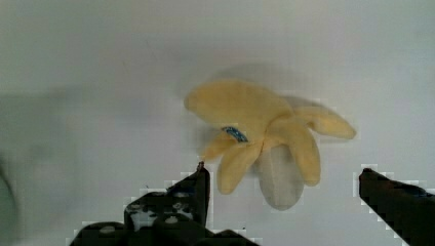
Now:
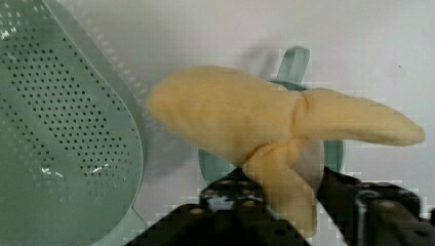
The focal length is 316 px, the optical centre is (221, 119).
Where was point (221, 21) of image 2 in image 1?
out of view
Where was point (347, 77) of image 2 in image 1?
out of view
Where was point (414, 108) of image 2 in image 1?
out of view
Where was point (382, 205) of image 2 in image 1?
on the gripper
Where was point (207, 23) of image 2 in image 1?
out of view
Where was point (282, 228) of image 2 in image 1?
on the gripper
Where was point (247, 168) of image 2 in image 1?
moved
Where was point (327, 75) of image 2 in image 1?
out of view
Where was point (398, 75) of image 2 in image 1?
out of view
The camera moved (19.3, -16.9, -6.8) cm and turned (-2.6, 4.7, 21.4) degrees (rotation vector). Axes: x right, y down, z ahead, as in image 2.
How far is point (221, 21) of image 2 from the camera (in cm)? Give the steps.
Match in image 1: out of view, so can't triangulate
Estimated depth ≈ 31.1 cm
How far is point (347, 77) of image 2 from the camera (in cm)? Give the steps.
Match in image 1: out of view, so can't triangulate
Estimated depth ≈ 31.5 cm
